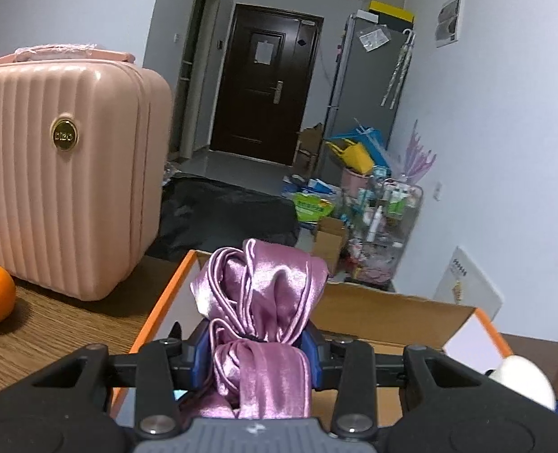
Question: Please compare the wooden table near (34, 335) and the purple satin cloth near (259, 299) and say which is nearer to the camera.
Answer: The purple satin cloth

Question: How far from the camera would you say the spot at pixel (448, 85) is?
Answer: 164.4 centimetres

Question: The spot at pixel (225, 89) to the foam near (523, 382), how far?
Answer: 466.0 centimetres

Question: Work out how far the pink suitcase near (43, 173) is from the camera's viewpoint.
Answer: 23.8 centimetres

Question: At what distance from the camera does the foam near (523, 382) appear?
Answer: 15.9 centimetres

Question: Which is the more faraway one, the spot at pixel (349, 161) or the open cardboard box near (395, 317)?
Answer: The spot at pixel (349, 161)

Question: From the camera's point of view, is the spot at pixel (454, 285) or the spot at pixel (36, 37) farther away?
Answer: The spot at pixel (36, 37)

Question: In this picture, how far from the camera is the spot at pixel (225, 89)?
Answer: 429.1 centimetres

